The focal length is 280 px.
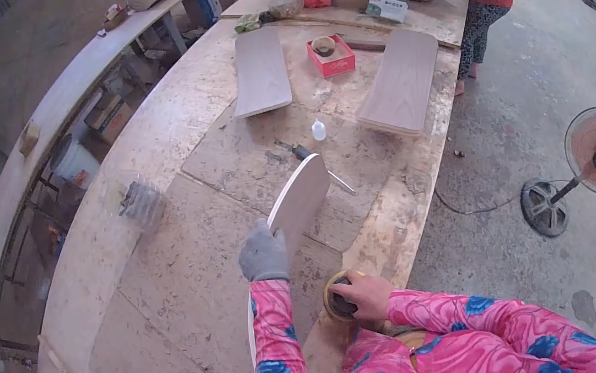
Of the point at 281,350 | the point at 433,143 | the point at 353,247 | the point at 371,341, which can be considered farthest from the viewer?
the point at 433,143

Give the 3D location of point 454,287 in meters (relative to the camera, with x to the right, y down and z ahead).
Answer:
(0.772, 0.499, 1.179)

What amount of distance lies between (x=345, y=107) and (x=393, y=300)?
0.585 m

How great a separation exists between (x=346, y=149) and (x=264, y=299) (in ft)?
1.577

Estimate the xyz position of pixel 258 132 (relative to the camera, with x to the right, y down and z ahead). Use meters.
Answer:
(-0.120, -0.160, 0.832)

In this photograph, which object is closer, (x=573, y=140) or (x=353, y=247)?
(x=353, y=247)

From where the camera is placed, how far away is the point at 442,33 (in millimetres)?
919

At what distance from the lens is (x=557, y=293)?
979 mm

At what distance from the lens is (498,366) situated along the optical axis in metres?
0.171

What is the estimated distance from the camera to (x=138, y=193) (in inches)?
27.05

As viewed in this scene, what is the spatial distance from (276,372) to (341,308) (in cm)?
21.4

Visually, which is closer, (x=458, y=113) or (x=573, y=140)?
(x=573, y=140)

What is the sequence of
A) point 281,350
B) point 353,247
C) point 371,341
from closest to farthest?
point 281,350
point 371,341
point 353,247

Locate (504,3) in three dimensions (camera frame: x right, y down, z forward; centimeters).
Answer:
(111.9, -114.1, 105.0)

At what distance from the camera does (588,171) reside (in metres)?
0.738

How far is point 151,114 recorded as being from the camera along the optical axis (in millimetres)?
1023

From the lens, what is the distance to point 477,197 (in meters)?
1.385

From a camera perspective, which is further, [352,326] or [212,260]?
[212,260]

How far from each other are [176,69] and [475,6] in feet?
5.457

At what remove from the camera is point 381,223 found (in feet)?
2.108

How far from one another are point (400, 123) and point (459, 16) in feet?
2.857

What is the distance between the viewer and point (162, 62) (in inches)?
102.73

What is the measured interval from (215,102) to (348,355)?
0.896 m
